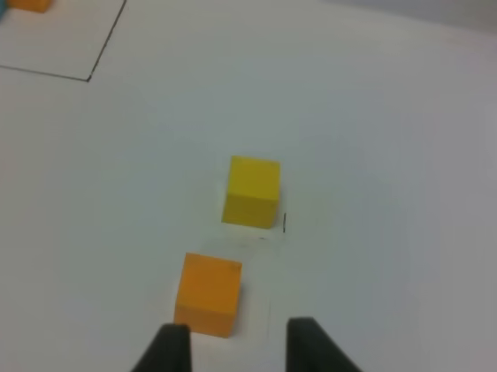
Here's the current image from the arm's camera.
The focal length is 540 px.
If this photo were flipped upside down, would the yellow cube seen at (251, 189) appear below the orange cube seen at (210, 294)?
[1] no [2] yes
=> 2
If y coordinates were measured upward from the bottom edge of the photo, which of the yellow cube seen at (251, 189) or the orange cube seen at (210, 294) would have the larger y?
[1] the yellow cube [2] the orange cube
=> 1
